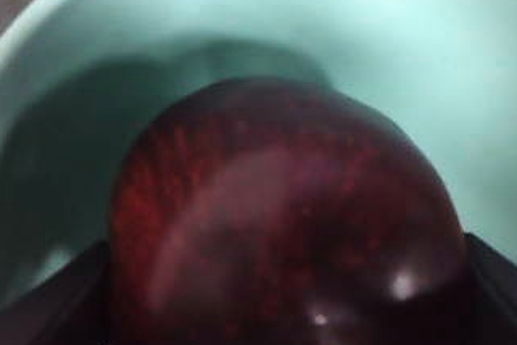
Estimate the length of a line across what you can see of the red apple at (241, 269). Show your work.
Real span ≈ 5.2 cm
Endpoints: (115, 269), (464, 269)
Span in the image = 464 - 115 = 349 px
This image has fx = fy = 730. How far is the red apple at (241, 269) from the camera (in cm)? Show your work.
Depth = focal length * real span / span in the image = 730 * 5.2 / 349 = 10.9 cm
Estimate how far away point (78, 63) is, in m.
0.126
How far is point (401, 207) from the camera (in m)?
0.109
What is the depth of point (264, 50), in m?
0.157
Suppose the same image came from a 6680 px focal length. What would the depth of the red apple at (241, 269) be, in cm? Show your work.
Depth = focal length * real span / span in the image = 6680 * 5.2 / 349 = 99.5 cm
